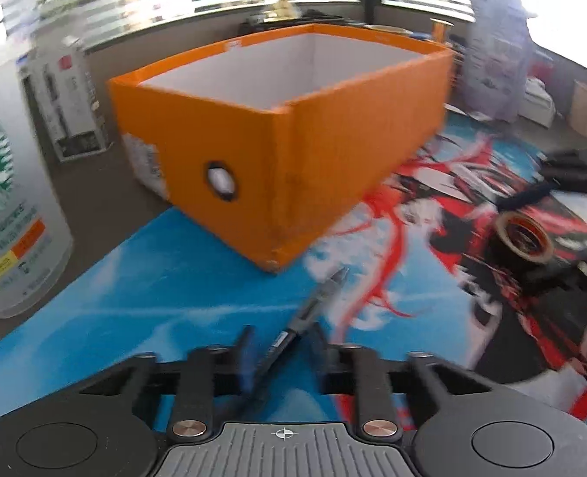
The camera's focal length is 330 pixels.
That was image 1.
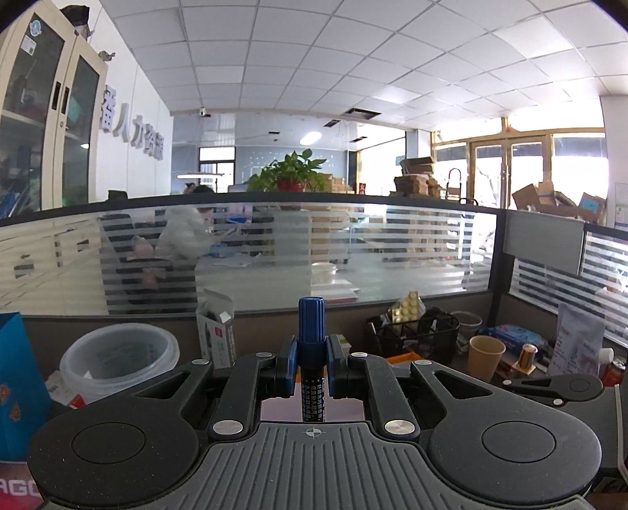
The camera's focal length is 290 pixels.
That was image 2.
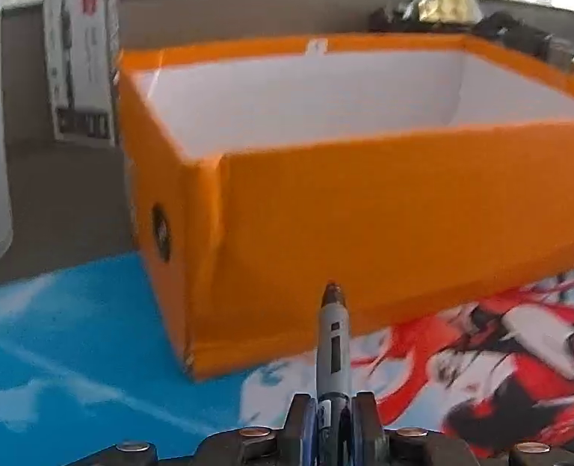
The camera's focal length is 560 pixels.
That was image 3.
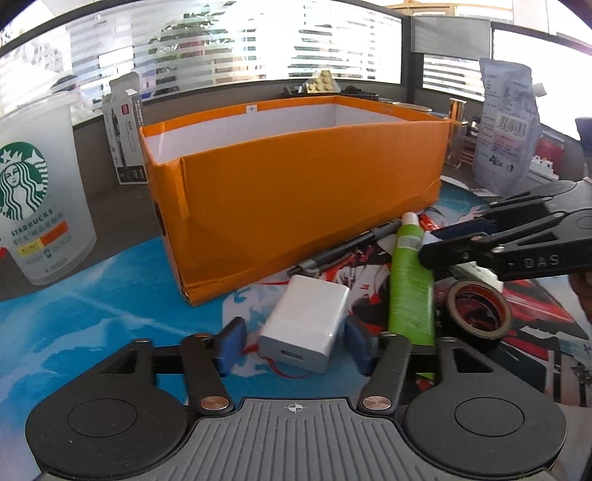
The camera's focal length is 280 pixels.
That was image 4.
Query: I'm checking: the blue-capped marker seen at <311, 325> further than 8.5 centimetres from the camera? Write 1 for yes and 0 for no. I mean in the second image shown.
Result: 1
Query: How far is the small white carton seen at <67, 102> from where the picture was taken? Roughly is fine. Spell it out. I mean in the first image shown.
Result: Twenty-nine centimetres.
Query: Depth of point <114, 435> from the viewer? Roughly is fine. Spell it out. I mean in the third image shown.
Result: Twenty-one centimetres.
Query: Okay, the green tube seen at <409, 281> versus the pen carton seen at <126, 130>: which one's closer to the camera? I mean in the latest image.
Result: The green tube.
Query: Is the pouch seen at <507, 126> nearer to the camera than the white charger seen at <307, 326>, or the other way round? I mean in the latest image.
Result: The white charger.
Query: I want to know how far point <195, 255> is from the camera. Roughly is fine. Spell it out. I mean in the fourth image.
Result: Sixteen centimetres.
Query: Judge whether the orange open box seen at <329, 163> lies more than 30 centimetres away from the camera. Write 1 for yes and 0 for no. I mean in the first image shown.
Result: 0
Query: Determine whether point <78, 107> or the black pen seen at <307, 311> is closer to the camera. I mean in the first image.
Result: The black pen seen at <307, 311>.
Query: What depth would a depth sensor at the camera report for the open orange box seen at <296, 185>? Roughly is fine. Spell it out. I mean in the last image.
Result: Seventeen centimetres.
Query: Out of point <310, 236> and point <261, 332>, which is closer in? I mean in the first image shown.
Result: Point <261, 332>.
